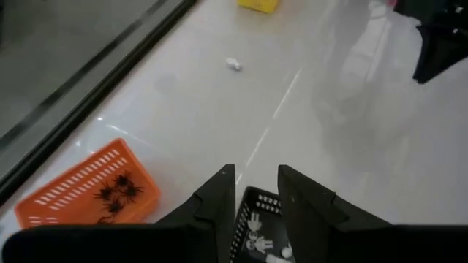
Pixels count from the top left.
Sideways and up-down adjustment to point the claw at the small black spider near x=114, y=207? Shift 190 millimeters to the left and 165 millimeters down.
Sideways and up-down adjustment to point the claw at the black tray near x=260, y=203? Shift 23 millimeters to the right and 147 millimeters down.
Distance of the black tray from the lens? The depth is 328 millimeters.
would 80 millimeters of forward travel leave the gripper short of the small black spider near x=114, y=207
Return a boolean. true
